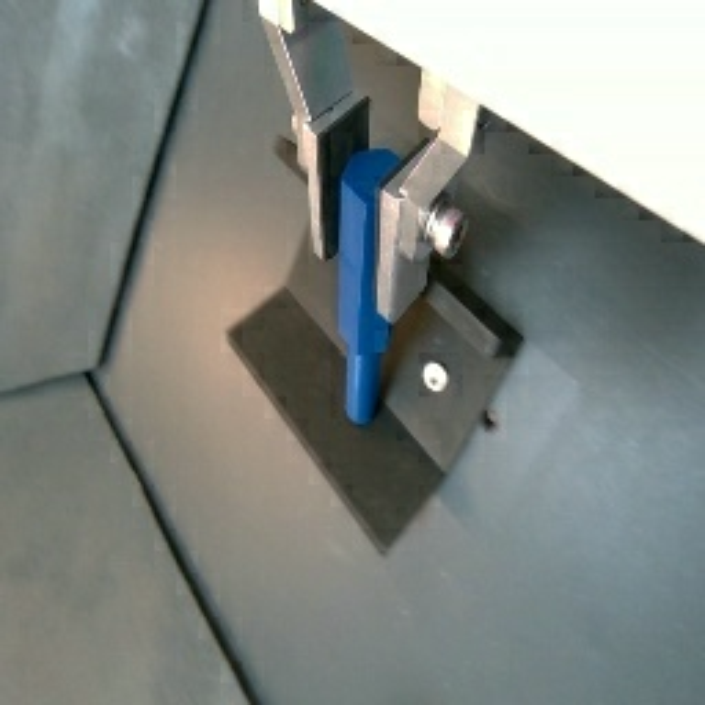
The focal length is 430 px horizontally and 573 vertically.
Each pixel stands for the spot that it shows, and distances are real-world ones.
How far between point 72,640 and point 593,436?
0.328m

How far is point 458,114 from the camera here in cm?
9.8

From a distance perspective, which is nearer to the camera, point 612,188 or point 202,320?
point 612,188

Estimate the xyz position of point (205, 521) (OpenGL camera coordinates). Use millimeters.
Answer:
(-98, -90, -301)

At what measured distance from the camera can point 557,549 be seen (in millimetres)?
179

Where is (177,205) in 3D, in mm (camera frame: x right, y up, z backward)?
(-122, 81, -313)

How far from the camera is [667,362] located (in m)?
0.157

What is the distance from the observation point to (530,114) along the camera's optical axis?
66 millimetres

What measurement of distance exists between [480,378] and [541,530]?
0.054 metres

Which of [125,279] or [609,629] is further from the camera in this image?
[125,279]

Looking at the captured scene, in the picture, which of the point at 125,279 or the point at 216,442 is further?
the point at 125,279

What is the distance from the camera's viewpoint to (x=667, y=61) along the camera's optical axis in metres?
0.053

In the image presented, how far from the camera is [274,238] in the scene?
10.33 inches

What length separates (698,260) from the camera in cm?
15.2

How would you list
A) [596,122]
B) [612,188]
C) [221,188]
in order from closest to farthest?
[596,122]
[612,188]
[221,188]

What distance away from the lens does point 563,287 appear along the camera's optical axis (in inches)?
6.95

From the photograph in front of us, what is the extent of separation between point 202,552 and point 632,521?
260mm

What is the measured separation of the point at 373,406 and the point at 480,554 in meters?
0.071

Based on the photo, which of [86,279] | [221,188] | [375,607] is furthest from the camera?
[86,279]

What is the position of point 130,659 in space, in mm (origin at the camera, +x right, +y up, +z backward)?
(-141, -152, -281)

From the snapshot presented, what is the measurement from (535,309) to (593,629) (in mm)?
100

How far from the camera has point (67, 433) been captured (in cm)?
35.6
